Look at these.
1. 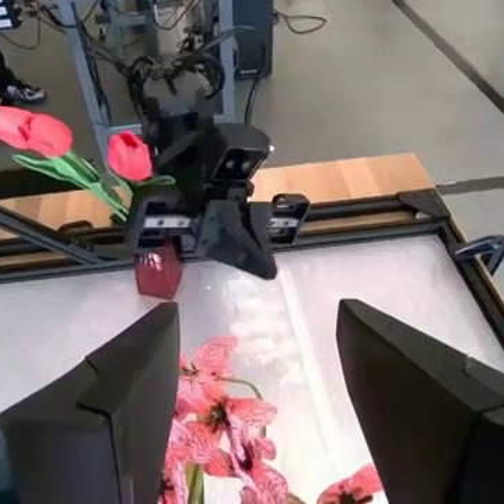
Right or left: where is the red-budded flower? left
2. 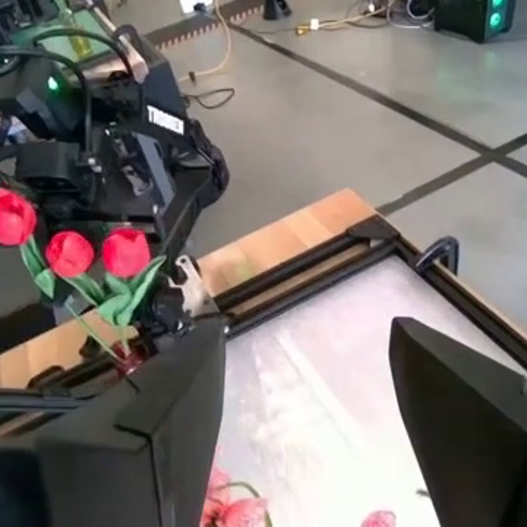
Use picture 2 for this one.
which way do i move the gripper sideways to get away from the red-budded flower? right
